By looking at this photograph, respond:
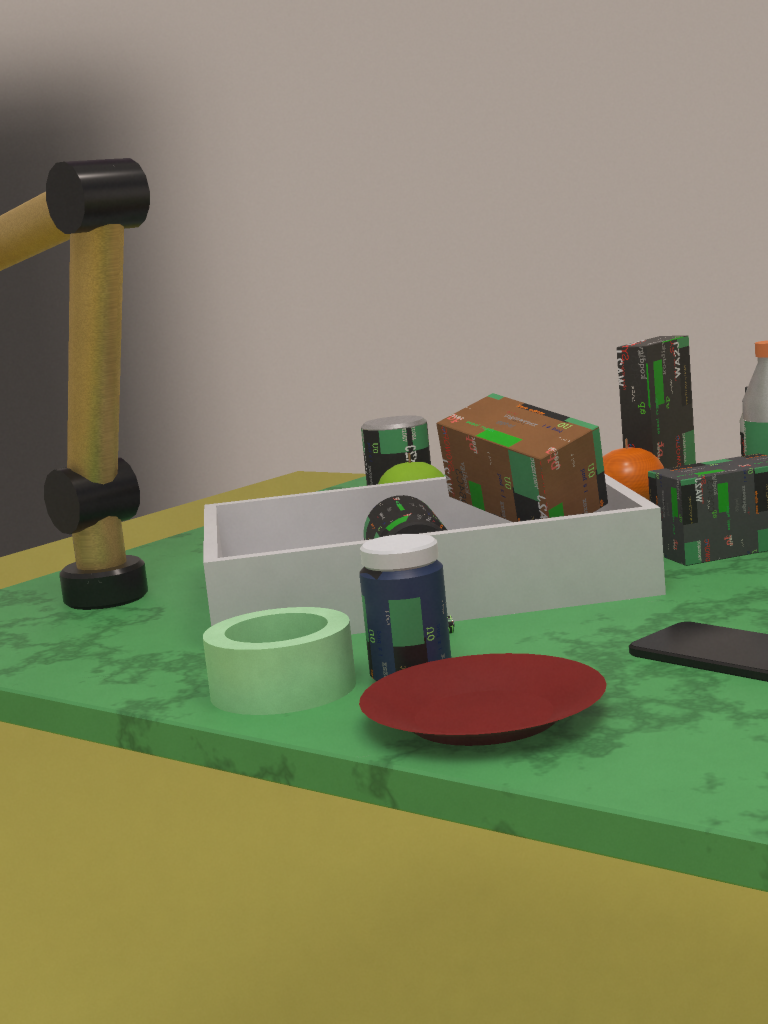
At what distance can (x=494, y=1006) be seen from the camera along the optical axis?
7.851 ft

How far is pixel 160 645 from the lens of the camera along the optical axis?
1.244 meters

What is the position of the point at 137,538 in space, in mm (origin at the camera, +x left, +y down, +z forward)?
(1068, 115, 6415)

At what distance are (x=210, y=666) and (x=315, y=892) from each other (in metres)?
1.905

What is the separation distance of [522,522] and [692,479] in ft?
0.620

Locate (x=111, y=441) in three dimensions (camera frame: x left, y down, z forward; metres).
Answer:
(0.252, -0.065, 1.369)

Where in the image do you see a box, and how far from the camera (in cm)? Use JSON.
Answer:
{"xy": [712, 508], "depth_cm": 133.0}

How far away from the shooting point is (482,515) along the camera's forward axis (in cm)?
147.1

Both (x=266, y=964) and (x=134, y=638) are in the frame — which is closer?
(x=134, y=638)

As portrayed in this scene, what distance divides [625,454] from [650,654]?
1.592 ft

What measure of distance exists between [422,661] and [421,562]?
72 mm

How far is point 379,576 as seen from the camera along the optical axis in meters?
1.051

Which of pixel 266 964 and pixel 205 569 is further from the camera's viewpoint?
pixel 266 964

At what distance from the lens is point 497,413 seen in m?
1.319

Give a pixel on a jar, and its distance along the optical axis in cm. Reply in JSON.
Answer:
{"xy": [403, 603], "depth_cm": 104.8}

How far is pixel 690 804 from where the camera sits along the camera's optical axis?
82.0 cm

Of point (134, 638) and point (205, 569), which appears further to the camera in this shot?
point (134, 638)

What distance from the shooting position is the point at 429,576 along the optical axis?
3.452 ft

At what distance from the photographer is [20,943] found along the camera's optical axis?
2774mm
